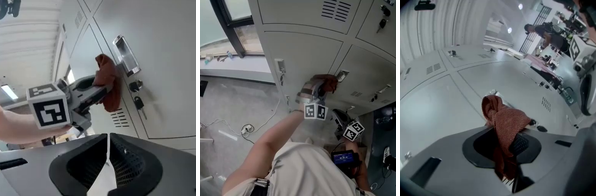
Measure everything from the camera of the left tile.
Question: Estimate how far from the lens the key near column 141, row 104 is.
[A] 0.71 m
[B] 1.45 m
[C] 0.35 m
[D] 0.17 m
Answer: D

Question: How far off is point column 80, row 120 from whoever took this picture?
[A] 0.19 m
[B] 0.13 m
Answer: A

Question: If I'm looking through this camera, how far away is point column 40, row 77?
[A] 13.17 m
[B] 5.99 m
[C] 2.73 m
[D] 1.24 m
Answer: C

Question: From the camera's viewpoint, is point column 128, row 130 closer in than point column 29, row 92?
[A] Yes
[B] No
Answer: B

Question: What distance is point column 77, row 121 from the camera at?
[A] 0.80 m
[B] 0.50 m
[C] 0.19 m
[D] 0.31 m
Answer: C

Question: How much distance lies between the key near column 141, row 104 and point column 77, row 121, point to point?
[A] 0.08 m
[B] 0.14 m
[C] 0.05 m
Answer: B

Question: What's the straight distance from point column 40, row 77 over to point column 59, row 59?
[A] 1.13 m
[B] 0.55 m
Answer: A

